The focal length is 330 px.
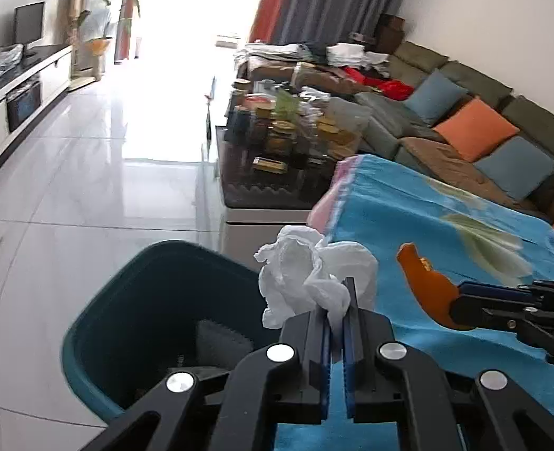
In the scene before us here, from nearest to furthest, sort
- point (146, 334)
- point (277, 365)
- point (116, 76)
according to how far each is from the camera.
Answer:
point (277, 365)
point (146, 334)
point (116, 76)

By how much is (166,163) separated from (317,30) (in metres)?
2.03

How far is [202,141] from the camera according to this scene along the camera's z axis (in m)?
1.66

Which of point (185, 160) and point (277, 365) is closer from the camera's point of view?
point (277, 365)

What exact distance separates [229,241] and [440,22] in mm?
2442

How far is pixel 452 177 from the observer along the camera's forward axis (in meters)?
1.23

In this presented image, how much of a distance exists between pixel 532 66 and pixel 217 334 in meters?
2.06

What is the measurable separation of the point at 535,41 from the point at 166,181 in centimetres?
215.1

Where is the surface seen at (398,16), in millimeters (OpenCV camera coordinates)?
(1078, -1982, 2455)

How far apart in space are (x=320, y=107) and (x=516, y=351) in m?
0.95

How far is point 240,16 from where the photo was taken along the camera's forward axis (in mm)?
2878

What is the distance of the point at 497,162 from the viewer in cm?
127.5

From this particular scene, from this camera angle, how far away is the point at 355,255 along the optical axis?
0.12 meters

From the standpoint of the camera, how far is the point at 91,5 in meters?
1.67

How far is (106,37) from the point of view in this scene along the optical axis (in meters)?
1.97

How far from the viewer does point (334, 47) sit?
2.25 meters

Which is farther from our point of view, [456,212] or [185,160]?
[185,160]

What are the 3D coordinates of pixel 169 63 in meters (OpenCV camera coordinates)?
(-1.054, -1.459, 2.636)

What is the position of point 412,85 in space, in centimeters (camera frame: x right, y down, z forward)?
(90.9, -96.3, 194.4)

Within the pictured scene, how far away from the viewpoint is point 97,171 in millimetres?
1257

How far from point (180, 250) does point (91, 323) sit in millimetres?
112

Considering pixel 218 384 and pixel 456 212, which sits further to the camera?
pixel 456 212

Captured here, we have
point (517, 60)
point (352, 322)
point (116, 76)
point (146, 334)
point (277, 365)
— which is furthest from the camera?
point (116, 76)
